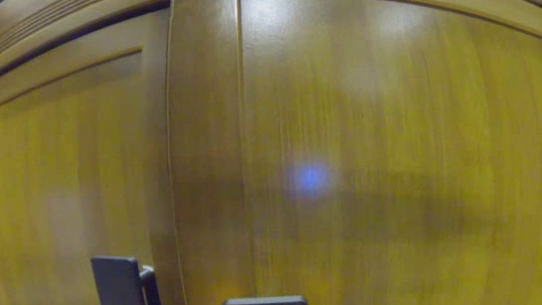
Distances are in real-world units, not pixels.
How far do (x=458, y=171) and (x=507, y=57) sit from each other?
9.1cm

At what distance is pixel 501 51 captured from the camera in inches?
5.68

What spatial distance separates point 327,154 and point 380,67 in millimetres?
59

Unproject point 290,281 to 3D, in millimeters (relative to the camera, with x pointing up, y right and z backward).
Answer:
(-71, 10, -144)

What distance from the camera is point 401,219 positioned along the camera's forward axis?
14.4 centimetres

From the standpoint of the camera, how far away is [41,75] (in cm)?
19.3

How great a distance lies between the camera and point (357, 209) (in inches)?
5.72

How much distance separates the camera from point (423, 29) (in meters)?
0.15

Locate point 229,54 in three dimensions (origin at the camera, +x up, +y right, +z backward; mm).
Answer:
(56, -20, -150)

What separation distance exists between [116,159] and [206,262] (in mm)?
87

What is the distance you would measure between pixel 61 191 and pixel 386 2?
0.24 metres

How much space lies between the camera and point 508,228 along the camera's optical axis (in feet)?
0.46

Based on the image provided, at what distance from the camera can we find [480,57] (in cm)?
14.4

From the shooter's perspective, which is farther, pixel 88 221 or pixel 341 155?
pixel 88 221

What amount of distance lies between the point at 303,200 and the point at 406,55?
0.330ft

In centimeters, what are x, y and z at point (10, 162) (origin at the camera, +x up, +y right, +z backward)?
(0.8, -20.8, -19.5)

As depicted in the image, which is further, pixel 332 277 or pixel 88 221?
pixel 88 221

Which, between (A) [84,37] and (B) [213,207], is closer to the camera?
(B) [213,207]

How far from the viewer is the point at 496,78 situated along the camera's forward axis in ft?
0.47

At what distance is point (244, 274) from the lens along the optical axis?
13.9cm

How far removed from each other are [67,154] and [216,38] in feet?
0.43
